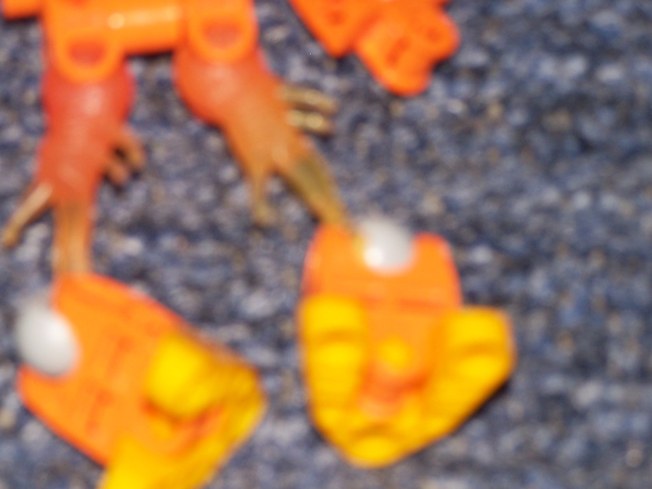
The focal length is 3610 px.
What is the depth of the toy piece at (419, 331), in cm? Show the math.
Opposite edges: (416, 236), (414, 452)
Real size: about 2.7 cm
Apparent size = sqrt((416 - 414)^2 + (452 - 236)^2) = 216 px
Depth = focal length * real size / apparent size = 3610 * 2.7 / 216 = 45.1 cm
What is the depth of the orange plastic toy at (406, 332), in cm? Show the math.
Opposite edges: (419, 233), (419, 450)
Real size: about 2.7 cm
Apparent size = 450 - 233 = 217 px
Depth = focal length * real size / apparent size = 3610 * 2.7 / 217 = 44.9 cm
